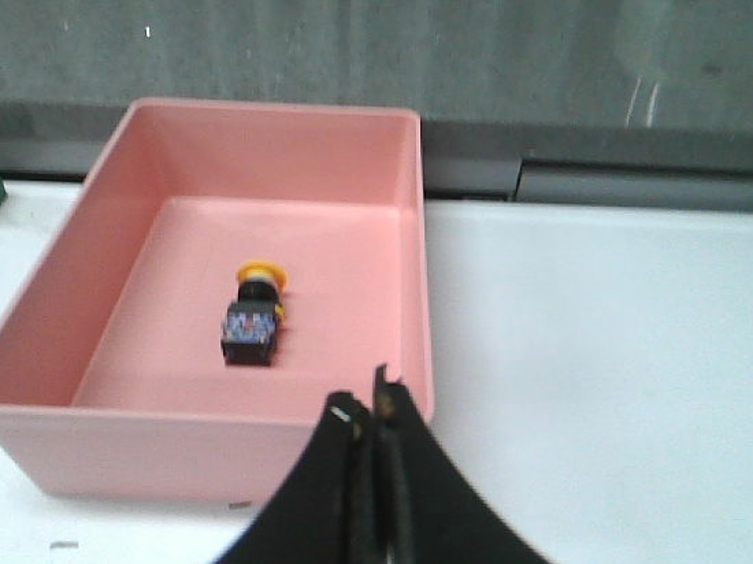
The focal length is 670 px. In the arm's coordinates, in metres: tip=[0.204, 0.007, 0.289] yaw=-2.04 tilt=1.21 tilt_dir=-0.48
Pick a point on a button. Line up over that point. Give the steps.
Button: at (253, 316)
Going straight down, the gripper lands: below the image
Offset right in the image ≈ -0.076 m
Offset up in the image ≈ 0.263 m
Image right, in the arm's axes = (cos(yaw), sin(yaw)) = (cos(-2.04), sin(-2.04)) = (-0.452, -0.892)
Image up, in the arm's axes = (-sin(yaw), cos(yaw)) = (0.892, -0.452)
Move = offset right · image right + offset up · image up = -0.076 · (-0.452, -0.892) + 0.263 · (0.892, -0.452) = (0.269, -0.051) m
New position = tip + move = (0.204, 0.007) + (0.269, -0.051) = (0.473, -0.044) m
Length of the move = √(0.269² + (-0.051)²) = 0.274 m
Lined up already (within 0.02 m)? 0.274 ≥ 0.02, so no
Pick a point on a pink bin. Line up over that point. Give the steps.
Pink bin: at (88, 314)
Going straight down, the gripper lands: below the image
Offset right in the image ≈ -0.190 m
Offset up in the image ≈ 0.264 m
Image right, in the arm's axes = (cos(yaw), sin(yaw)) = (cos(-2.04), sin(-2.04)) = (-0.452, -0.892)
Image up, in the arm's axes = (-sin(yaw), cos(yaw)) = (0.892, -0.452)
Move = offset right · image right + offset up · image up = -0.190 · (-0.452, -0.892) + 0.264 · (0.892, -0.452) = (0.321, 0.050) m
New position = tip + move = (0.204, 0.007) + (0.321, 0.050) = (0.525, 0.057) m
Length of the move = √(0.321² + 0.050²) = 0.325 m
Lined up already (within 0.02 m)? 0.325 ≥ 0.02, so no
